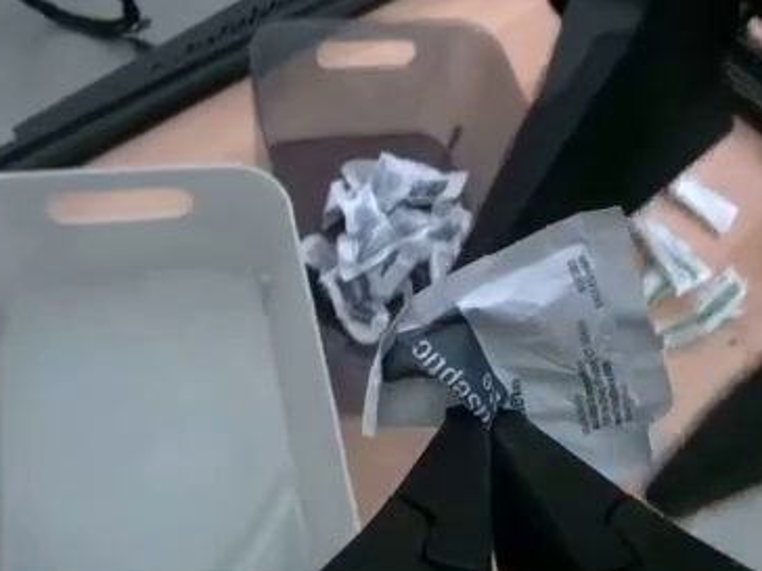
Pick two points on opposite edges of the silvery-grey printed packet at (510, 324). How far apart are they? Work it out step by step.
True size ≈ 4.2 cm
Edges: (406, 304), (661, 353)
Size in pixels = √((661 − 406)² + (353 − 304)²) = 260 px
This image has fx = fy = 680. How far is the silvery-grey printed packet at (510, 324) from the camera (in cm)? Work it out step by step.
Distance from the camera = focal length × true size / size in pixels = 680 × 4.2 / 260 = 11.0 cm
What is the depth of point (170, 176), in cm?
28.8
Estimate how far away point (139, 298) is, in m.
0.340
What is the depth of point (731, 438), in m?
0.081
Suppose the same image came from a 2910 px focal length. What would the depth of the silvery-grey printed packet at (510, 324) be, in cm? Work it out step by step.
Distance from the camera = focal length × true size / size in pixels = 2910 × 4.2 / 260 = 47.0 cm
